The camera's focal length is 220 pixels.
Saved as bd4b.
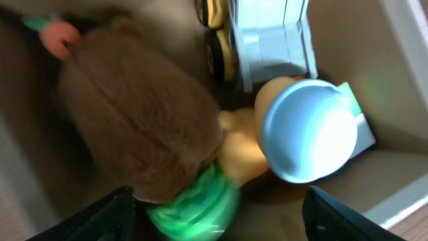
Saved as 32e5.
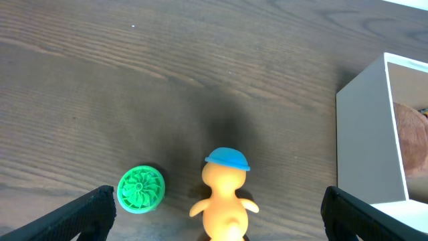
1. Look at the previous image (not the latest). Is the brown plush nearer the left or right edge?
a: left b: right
a
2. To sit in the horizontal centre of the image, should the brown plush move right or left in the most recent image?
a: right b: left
b
